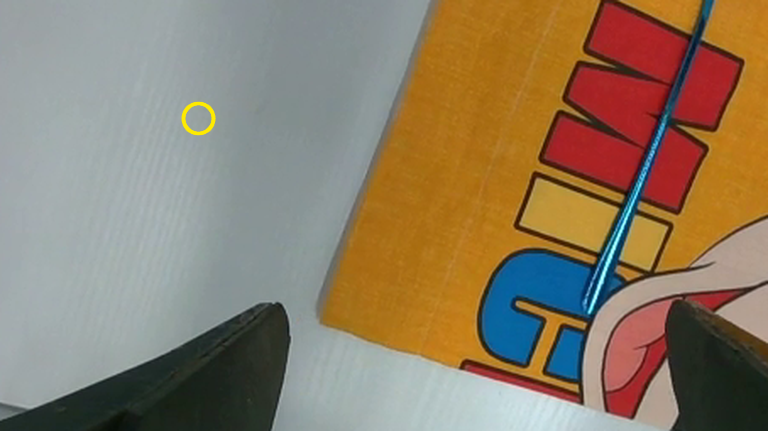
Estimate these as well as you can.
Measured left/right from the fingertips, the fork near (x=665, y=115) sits 8.6 cm right.
